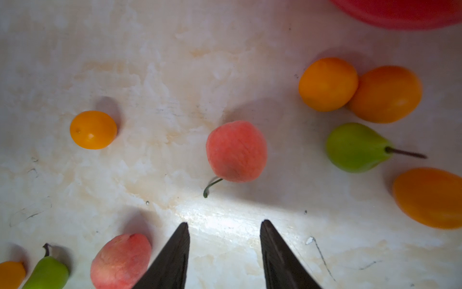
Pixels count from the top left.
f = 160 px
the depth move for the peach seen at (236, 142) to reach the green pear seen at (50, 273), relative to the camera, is farther
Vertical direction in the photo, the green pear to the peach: up.
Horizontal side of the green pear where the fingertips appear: right
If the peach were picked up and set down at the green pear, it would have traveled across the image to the left.
